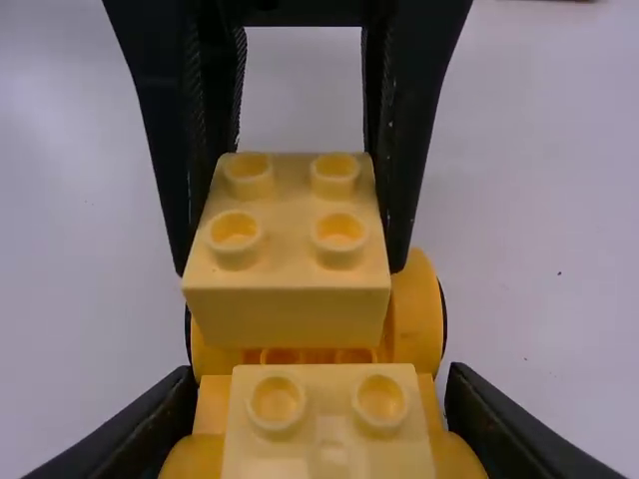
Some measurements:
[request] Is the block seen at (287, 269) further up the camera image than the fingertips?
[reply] Yes.
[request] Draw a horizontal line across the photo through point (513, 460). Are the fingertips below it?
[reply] No.
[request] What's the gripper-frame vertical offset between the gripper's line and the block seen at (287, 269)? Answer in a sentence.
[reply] The gripper-frame vertical offset from the gripper line to the block seen at (287, 269) comes out to 3.9 centimeters up.
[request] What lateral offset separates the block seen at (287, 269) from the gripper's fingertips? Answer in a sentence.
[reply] The lateral offset of the block seen at (287, 269) from the gripper fingertips is 0.6 centimeters left.
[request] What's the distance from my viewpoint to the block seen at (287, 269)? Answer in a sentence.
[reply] From where the picture was taken, the block seen at (287, 269) is about 6.8 centimeters away.
